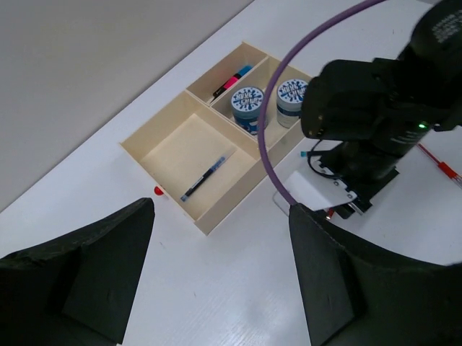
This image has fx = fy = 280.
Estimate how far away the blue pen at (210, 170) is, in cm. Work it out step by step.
Physical span ≈ 14.1 cm
Edge pixels: (181, 200), (233, 148)
Span in the image = √((233 - 181)² + (200 - 148)²) = 74 px
Depth = focal length × physical span / span in the image = 280 × 14.1 / 74 = 53.4 cm
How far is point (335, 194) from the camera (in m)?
0.297
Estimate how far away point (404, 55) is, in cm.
25.1
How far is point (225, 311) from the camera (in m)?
0.422
